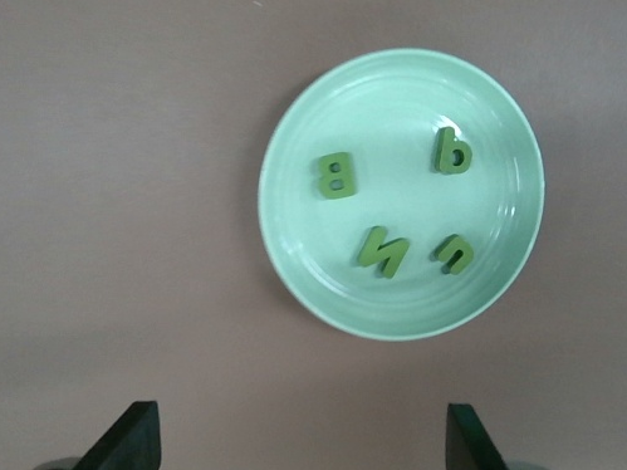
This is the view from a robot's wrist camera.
Would a move to the left bring the gripper in line with the green plate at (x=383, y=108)?
Answer:
no
In this wrist-cam shot, is the green letter at (x=375, y=250) on the left or the right side of the fingers?
Answer:
Right, judging by the image.
Which way, up or down in its own camera frame, should the end effector shift to point directly at the green plate?
Answer:
Go up.
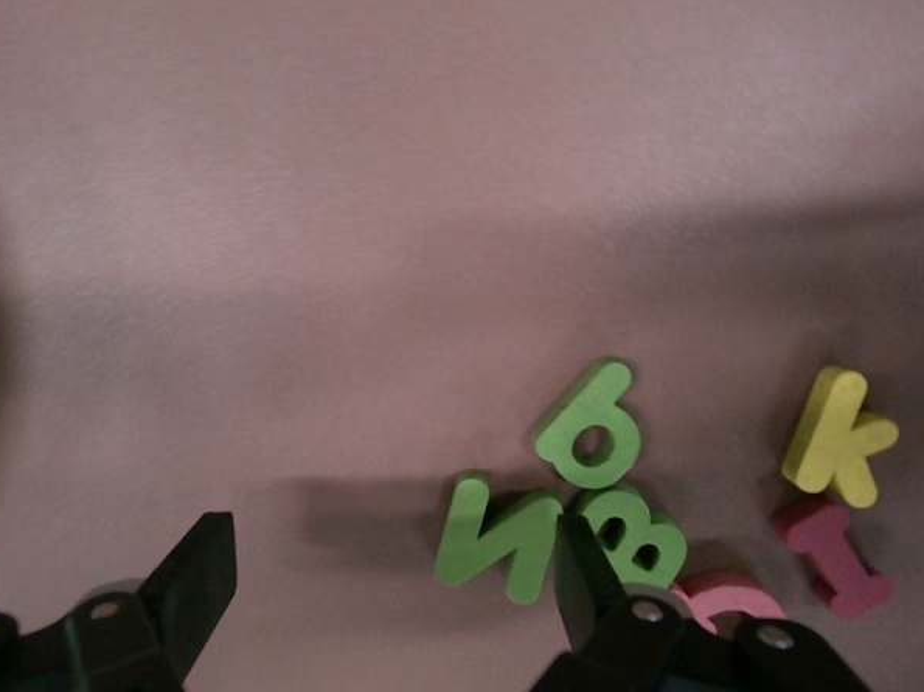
Would a move to the left bring the gripper in line with the green letter at (x=587, y=405)?
Answer:
no
Which way, up or down in its own camera frame, should the end effector shift to point directly at the green letter at (x=587, y=405)?
Answer:
Go up.
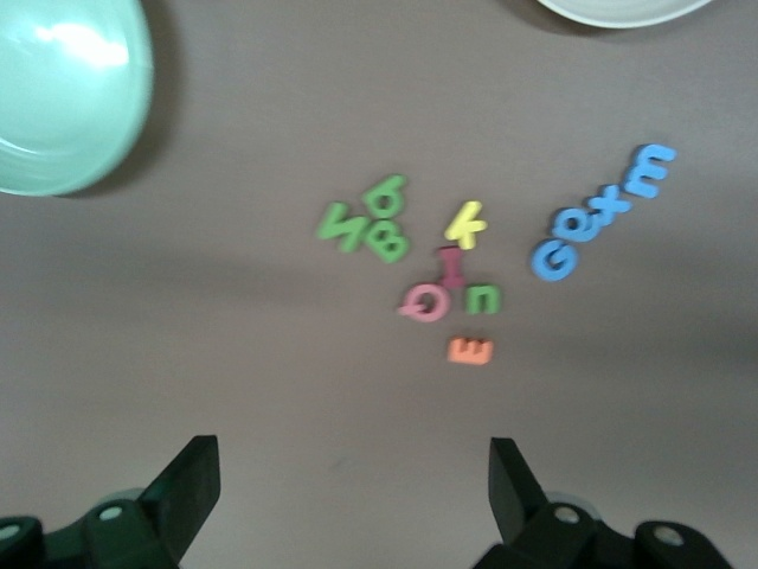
Would a move to the left bring the gripper in line with the green plate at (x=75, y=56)?
Answer:
yes
Which way, up or down in its own camera frame, should the end effector shift to point directly at the green plate?
Answer:
Go up.
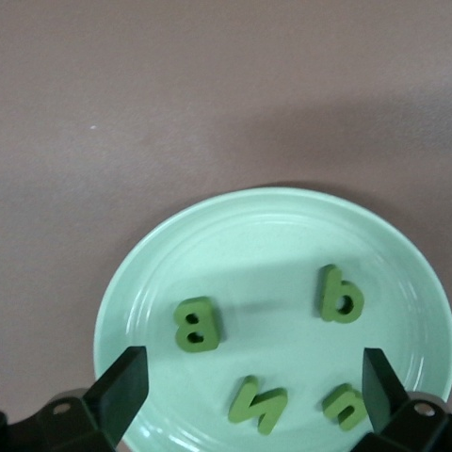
Which way, up or down in its own camera frame, should the end effector shift to point directly at the green letter at (x=267, y=405)?
Answer:
Go down.
